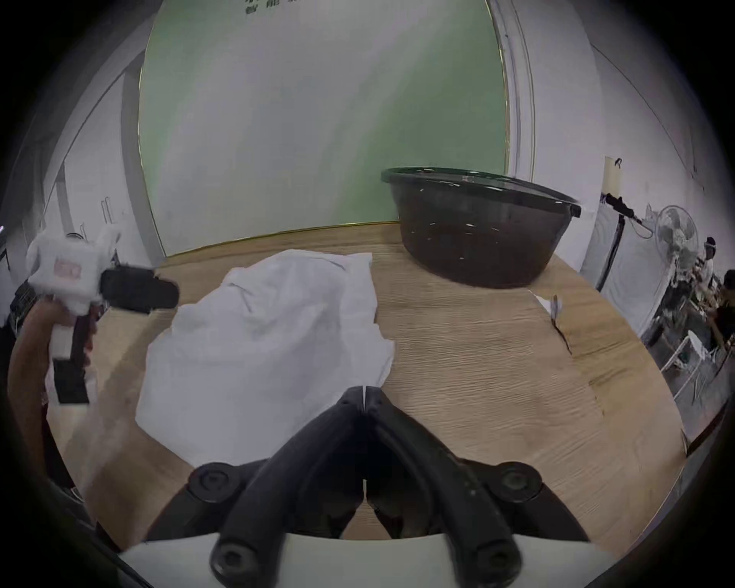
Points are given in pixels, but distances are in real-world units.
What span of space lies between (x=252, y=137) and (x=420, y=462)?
2.167ft

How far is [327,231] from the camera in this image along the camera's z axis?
0.548m

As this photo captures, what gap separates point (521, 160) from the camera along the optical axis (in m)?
0.857

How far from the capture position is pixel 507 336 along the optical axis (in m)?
0.220

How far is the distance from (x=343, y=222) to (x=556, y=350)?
546 mm

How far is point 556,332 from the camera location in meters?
0.212

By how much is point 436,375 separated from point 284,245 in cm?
44.0

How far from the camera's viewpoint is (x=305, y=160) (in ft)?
1.534

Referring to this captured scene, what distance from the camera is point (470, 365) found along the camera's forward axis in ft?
0.644

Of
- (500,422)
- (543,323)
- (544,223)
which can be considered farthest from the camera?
(543,323)

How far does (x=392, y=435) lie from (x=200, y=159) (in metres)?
0.736

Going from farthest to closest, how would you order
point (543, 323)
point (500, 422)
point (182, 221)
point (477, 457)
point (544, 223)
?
point (182, 221) → point (543, 323) → point (544, 223) → point (500, 422) → point (477, 457)

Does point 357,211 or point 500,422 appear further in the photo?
point 357,211

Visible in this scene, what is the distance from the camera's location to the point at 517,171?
2.953 ft

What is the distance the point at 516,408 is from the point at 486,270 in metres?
0.194

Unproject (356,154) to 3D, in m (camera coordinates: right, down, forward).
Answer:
(-0.029, -0.350, 0.469)

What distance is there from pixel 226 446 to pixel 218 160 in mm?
650

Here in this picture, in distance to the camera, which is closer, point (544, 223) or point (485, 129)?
point (544, 223)

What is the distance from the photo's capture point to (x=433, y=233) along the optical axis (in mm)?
294

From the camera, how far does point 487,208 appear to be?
21.5 cm

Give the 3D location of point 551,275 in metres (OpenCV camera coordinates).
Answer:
(0.355, -0.038, 0.323)

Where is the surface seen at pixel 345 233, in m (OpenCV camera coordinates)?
(-0.054, -0.151, 0.523)

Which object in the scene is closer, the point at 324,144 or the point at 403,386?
the point at 403,386
